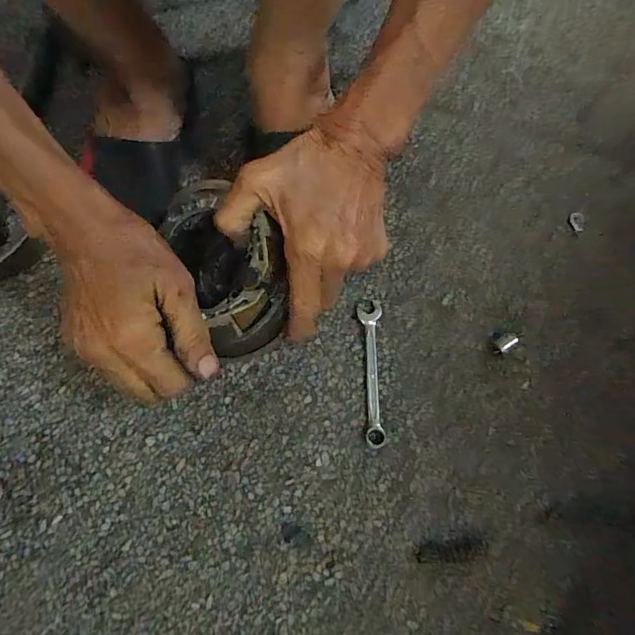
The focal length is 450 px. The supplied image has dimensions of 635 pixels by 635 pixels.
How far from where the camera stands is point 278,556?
0.329m

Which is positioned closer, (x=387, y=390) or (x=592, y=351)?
(x=387, y=390)

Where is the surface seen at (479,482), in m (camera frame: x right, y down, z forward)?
(0.119, 0.122, 0.347)

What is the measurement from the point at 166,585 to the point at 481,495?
0.237 m

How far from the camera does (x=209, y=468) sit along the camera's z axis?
0.345 meters

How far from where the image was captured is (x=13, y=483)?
13.21 inches

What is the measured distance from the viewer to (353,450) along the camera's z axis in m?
0.350

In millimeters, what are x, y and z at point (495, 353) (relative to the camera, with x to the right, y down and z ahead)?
(142, 29, 373)

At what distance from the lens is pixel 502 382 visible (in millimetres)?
365

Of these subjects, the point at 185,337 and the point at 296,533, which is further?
the point at 296,533

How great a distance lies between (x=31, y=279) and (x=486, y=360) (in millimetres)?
394

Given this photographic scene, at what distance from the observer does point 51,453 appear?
34.3 centimetres

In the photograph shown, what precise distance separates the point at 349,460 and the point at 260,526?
8.2 cm

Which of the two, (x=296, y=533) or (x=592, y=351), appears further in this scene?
(x=592, y=351)

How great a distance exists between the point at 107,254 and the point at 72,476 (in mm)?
200

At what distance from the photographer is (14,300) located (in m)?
0.377

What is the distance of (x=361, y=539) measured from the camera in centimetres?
33.5

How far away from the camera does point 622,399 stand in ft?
1.319

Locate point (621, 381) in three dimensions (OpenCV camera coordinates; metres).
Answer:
(0.254, 0.053, 0.399)

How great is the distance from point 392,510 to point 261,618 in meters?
0.117

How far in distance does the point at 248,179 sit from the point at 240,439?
19.9 cm

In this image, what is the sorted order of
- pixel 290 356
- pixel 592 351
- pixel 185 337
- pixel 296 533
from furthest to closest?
pixel 592 351 > pixel 290 356 > pixel 296 533 > pixel 185 337

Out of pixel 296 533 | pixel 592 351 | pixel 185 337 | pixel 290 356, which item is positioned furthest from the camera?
pixel 592 351
